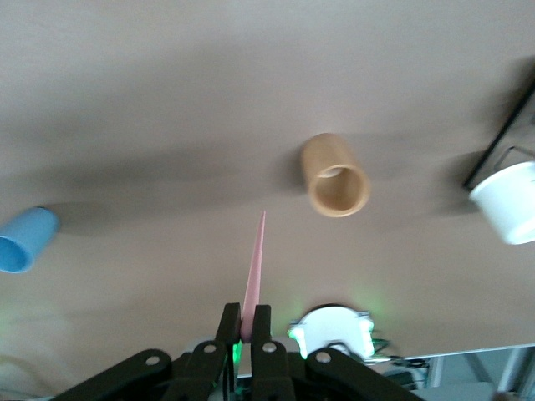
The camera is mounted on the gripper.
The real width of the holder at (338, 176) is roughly 7 cm.
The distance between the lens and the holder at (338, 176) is 54 cm.
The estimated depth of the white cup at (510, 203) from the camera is 44 cm.
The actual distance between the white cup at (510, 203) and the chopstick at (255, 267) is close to 41 cm.
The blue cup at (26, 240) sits 51 cm from the camera.
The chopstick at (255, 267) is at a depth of 22 cm.
